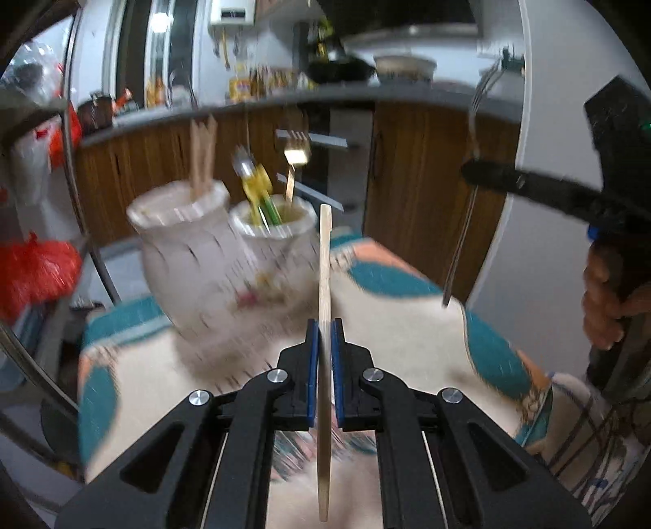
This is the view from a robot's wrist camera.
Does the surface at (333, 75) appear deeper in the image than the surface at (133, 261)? No
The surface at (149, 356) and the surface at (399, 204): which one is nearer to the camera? The surface at (149, 356)
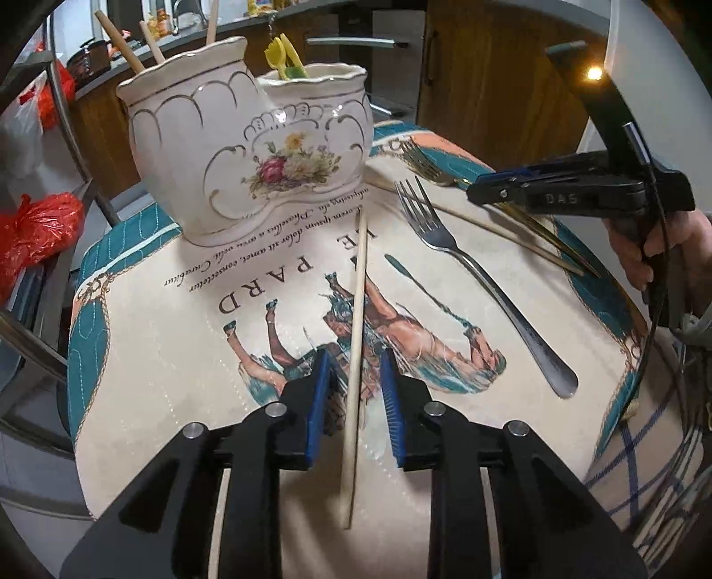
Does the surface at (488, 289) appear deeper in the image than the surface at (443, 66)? No
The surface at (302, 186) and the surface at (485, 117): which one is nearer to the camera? The surface at (302, 186)
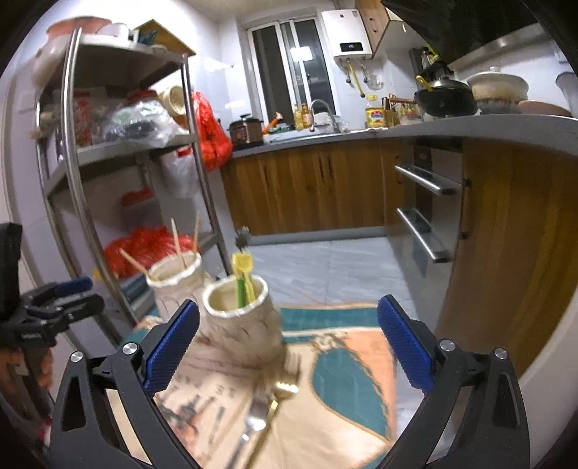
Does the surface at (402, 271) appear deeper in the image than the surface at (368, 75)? No
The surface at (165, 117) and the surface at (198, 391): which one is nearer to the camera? The surface at (198, 391)
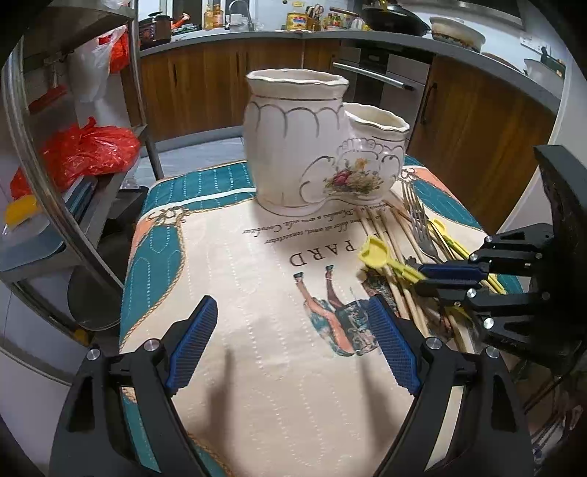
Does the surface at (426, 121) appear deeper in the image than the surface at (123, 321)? Yes
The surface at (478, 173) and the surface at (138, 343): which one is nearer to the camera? The surface at (138, 343)
